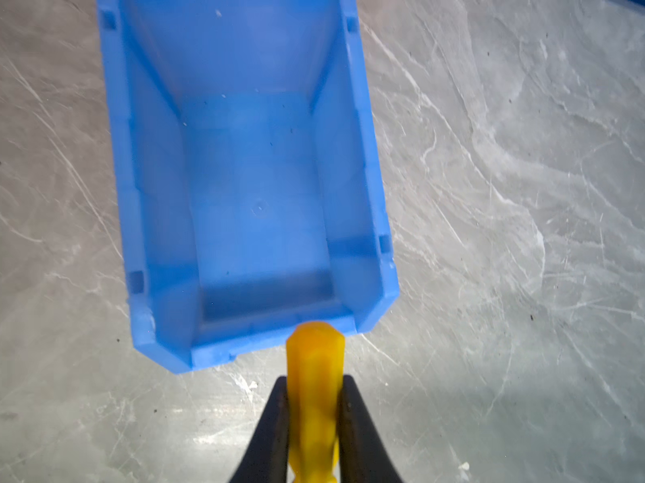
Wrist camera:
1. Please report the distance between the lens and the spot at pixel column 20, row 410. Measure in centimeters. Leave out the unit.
21.4
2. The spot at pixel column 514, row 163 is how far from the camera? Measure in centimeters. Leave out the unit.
34.1
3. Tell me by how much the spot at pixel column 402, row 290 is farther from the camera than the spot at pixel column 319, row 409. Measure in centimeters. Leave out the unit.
22.0
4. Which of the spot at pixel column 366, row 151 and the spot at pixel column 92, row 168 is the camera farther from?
spot at pixel column 92, row 168
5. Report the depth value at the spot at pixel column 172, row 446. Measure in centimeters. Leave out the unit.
23.7
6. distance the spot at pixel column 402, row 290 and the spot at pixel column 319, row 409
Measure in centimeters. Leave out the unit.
23.7
